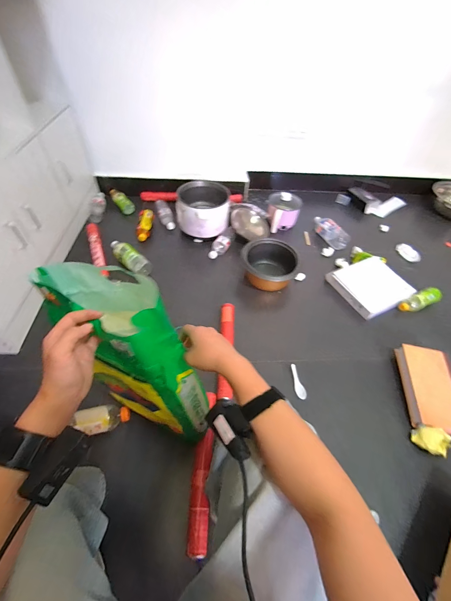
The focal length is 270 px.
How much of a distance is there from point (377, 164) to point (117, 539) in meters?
2.206

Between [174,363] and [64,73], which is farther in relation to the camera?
[64,73]

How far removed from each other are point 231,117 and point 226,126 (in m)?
0.052

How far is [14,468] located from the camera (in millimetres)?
280

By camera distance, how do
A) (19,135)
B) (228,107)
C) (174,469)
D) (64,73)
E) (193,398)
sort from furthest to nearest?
(228,107)
(64,73)
(19,135)
(174,469)
(193,398)

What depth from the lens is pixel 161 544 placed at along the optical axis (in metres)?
0.651

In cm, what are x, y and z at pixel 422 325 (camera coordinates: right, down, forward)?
(82.9, 10.4, 112.5)

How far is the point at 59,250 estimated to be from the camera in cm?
115.5

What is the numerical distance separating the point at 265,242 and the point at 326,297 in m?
0.371

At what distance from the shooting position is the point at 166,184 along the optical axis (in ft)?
5.688

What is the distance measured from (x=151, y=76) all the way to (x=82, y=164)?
22.71 inches

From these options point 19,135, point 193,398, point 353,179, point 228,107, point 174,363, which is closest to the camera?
point 174,363

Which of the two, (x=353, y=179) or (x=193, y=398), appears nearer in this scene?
(x=193, y=398)

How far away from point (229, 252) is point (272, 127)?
38.56 inches

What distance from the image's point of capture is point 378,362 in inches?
39.52

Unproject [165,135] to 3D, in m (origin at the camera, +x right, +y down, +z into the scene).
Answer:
(-0.355, -0.976, 1.578)

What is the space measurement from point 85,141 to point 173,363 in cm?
139.3

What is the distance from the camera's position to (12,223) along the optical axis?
86.1 centimetres

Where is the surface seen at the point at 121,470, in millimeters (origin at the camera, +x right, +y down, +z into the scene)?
(-277, 453, 714)

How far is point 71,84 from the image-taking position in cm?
116.0

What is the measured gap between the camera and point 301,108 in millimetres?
1614

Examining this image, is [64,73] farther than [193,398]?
Yes

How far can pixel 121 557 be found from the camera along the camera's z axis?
0.631 metres
